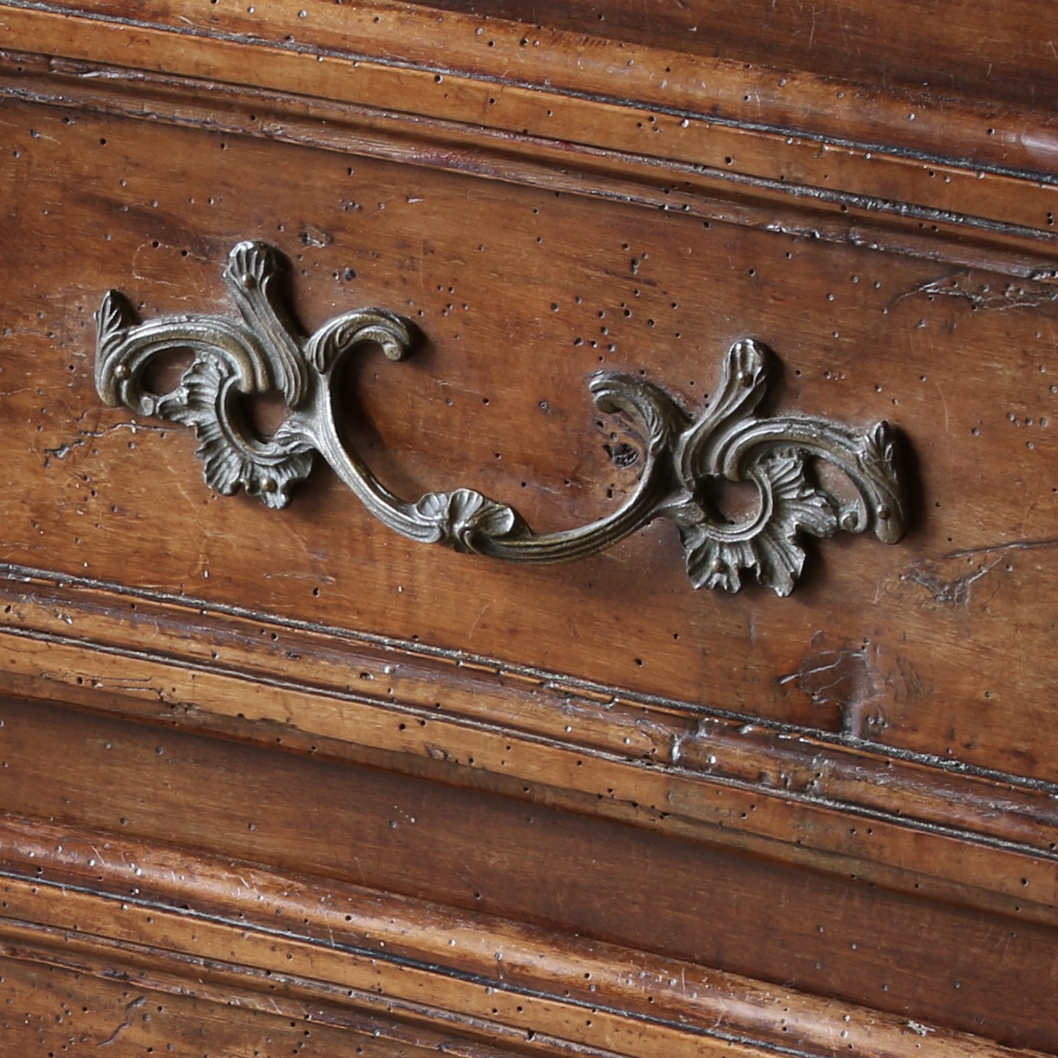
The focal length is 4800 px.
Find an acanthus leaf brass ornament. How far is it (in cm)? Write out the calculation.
Position in the image: (667, 434)
Endpoints: (98, 363), (903, 513)
Size in the image = sqrt((903 - 98)^2 + (513 - 363)^2) = 819 px
Real size ≈ 20.5 cm
Distance from the camera = focal length * real size / size in the image = 4800 * 20.5 / 819 = 120.1 cm
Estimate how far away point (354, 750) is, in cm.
126.6
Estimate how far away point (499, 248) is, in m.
1.206
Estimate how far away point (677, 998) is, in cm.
125.0
